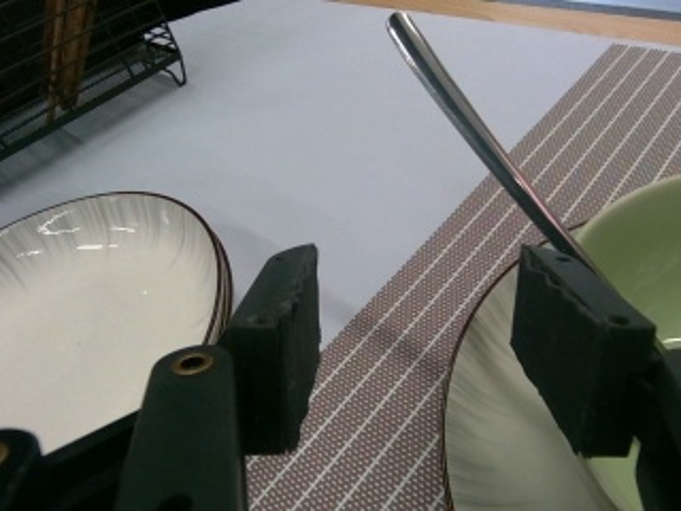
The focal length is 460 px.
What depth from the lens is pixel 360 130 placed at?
31.5cm

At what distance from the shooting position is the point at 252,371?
0.247 feet

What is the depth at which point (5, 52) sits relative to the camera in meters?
0.352

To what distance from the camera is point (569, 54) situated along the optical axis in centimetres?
31.8

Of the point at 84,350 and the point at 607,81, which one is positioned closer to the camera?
the point at 84,350

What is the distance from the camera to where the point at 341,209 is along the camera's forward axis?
26.7 cm

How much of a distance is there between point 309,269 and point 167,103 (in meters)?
0.375

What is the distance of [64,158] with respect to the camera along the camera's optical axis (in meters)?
0.389

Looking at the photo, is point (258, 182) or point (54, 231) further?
point (258, 182)

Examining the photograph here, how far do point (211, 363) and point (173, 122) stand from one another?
360mm

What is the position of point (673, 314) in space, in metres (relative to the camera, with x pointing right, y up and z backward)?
(0.113, -0.020, -0.148)

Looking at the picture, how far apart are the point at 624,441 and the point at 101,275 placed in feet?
0.836

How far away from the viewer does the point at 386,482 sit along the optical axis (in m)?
0.164

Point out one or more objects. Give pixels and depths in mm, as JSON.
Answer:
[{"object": "metal spoon", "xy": [482, 137], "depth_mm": 116}, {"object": "white saucer", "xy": [475, 426], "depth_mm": 144}, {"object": "plate", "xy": [67, 307], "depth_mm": 249}]

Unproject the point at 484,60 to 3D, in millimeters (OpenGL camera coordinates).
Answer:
(109, 147, -339)

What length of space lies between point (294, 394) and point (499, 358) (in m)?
0.103

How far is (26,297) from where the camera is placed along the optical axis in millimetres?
258

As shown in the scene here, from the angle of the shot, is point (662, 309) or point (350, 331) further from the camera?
point (350, 331)
